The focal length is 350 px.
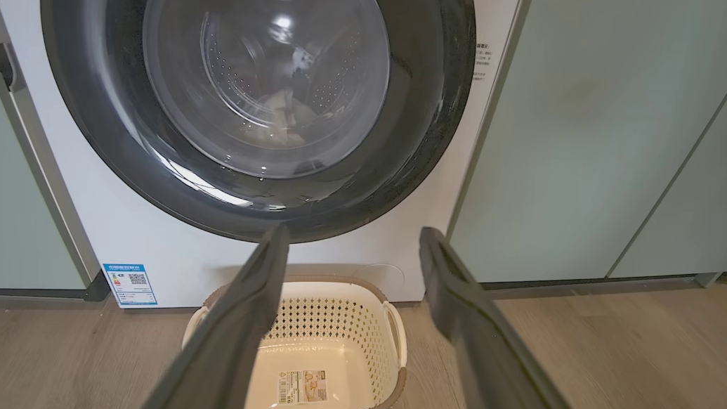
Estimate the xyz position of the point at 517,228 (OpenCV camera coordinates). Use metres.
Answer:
(0.280, 0.043, 0.636)

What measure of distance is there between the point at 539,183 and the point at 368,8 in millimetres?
400

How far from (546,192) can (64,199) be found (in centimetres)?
75.2

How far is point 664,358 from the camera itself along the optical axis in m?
0.706

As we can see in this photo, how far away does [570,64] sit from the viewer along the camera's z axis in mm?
461

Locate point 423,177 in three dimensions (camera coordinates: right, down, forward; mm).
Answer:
(83, -37, 478)

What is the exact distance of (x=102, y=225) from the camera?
51.0cm

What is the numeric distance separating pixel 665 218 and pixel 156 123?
3.012 ft

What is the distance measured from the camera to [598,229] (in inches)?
26.50

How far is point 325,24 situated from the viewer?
396 millimetres

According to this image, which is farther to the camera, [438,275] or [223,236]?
[223,236]

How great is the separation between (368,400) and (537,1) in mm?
614

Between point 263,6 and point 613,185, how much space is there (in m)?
0.633

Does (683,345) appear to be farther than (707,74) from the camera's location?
Yes

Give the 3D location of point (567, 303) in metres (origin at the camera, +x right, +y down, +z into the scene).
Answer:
(0.468, 0.227, 0.806)

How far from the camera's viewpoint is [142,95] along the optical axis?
406mm

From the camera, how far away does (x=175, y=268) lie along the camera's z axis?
1.899 feet

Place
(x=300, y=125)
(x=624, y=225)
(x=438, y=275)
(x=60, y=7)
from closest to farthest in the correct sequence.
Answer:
(x=438, y=275), (x=60, y=7), (x=300, y=125), (x=624, y=225)

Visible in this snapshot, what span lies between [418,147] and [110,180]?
0.427 metres

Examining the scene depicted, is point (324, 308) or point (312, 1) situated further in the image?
point (324, 308)

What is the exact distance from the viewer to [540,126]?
51.4 centimetres

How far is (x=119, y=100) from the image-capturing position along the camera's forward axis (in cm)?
39.1

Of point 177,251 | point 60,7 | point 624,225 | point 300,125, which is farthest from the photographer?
point 624,225
